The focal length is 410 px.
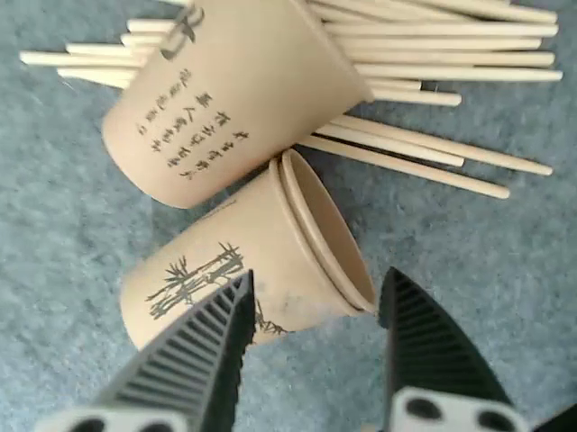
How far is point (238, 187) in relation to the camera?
0.673ft

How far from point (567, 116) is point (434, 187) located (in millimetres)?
69

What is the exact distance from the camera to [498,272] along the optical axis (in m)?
0.205

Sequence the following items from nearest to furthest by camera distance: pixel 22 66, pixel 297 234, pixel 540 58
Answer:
pixel 297 234
pixel 540 58
pixel 22 66

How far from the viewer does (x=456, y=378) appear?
8.3cm

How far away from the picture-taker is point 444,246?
205mm

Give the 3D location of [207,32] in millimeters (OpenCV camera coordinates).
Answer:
(-24, -57, 126)

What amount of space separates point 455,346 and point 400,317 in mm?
15

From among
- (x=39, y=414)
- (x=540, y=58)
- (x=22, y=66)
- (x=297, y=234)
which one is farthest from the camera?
(x=39, y=414)

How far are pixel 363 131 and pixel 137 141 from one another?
102 mm

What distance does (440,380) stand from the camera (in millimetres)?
82

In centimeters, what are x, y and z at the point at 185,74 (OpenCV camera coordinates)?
(-3.3, -4.7, 13.4)

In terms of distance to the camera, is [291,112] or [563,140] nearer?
[291,112]

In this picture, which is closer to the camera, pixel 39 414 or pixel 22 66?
pixel 22 66

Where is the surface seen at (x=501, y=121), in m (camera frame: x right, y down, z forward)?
(0.102, -0.046, 0.194)

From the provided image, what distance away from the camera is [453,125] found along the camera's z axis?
196 mm

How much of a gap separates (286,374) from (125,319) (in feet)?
0.313

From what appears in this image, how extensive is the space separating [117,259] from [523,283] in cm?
20.9

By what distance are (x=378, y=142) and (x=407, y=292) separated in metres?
0.097

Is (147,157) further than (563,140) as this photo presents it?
No

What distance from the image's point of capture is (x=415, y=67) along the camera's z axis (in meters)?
0.185

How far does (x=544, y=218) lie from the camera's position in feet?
0.655

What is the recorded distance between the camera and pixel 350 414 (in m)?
0.224
